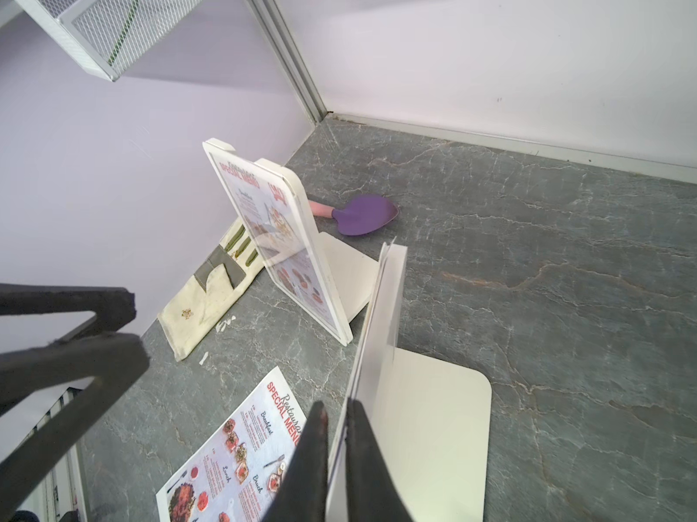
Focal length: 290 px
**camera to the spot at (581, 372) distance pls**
26.8 centimeters, roughly.

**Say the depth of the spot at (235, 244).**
About 52.5 centimeters from the camera.

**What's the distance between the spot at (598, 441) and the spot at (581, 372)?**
4.9 centimeters

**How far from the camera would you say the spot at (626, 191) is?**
That's 32.7 centimeters.

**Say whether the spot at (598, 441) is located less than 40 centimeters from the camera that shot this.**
Yes

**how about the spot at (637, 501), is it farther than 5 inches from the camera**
Yes

